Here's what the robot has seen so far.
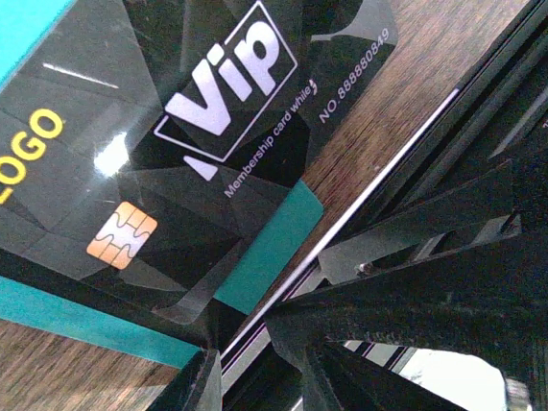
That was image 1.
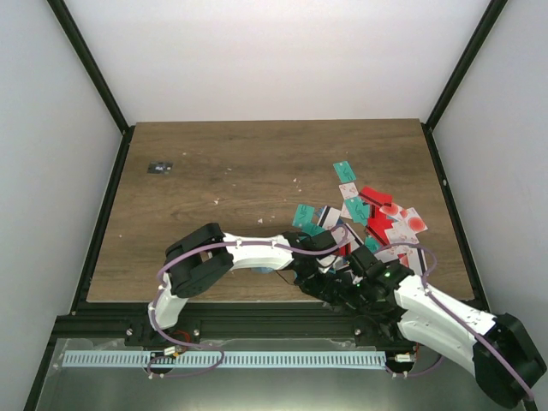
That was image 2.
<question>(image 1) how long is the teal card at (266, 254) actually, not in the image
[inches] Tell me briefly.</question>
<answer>End to end, the teal card at (266, 254) spans about 1.4 in.</answer>
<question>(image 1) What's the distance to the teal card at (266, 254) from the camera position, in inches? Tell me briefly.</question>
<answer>Relative to the camera, the teal card at (266, 254) sits at a depth of 3.7 in.</answer>
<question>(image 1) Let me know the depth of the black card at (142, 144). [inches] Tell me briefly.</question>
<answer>The black card at (142, 144) appears at a camera distance of 2.5 in.</answer>
